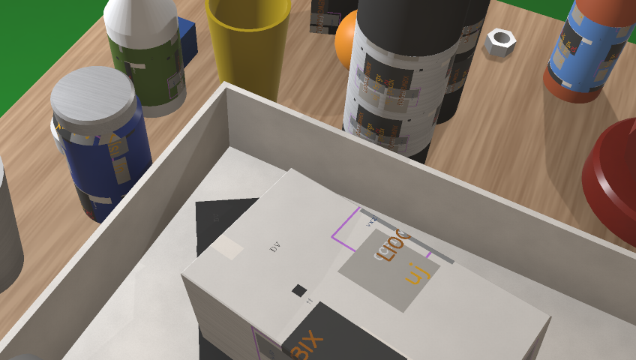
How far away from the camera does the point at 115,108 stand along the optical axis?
0.482 metres

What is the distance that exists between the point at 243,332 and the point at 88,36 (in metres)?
0.409

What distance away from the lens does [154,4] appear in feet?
1.857

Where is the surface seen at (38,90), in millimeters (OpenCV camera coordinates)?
(-254, -82, 655)

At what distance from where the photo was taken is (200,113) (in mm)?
549

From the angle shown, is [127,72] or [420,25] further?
[127,72]

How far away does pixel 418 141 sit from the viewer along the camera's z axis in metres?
0.570

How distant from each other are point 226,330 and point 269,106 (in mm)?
194

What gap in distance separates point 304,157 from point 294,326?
0.706 feet

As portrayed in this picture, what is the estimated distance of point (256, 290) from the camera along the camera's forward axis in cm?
41.0

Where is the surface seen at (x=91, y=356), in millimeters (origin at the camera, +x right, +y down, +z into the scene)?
(-158, 123, 501)

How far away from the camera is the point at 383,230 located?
0.433 metres

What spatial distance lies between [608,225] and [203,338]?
341mm

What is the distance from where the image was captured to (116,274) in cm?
52.4

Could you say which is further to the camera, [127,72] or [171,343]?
[127,72]

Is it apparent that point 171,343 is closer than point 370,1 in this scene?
No

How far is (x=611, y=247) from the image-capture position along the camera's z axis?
19.55 inches
